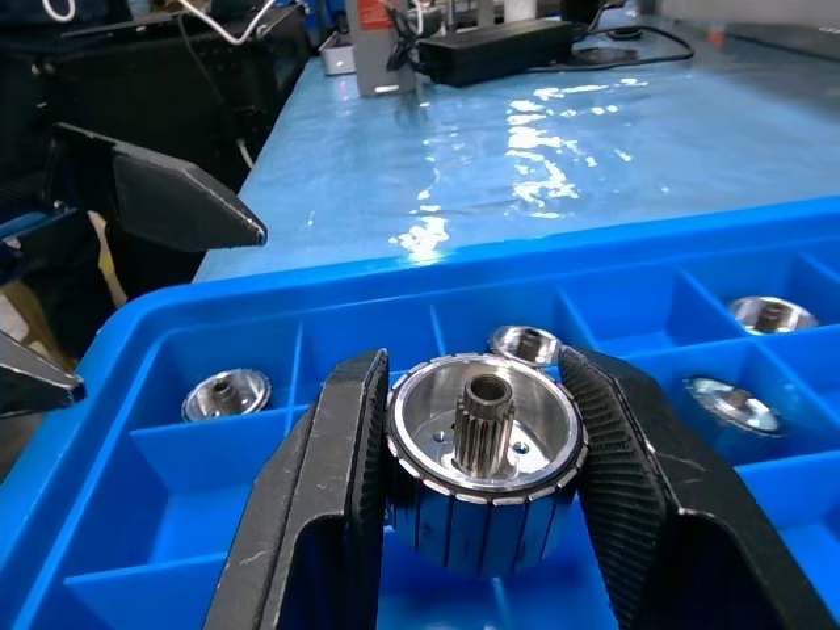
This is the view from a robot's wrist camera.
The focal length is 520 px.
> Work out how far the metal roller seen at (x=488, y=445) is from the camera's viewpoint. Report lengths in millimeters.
approx. 77 millimeters
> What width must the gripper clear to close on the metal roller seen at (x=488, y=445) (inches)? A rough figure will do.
approx. 1 inch
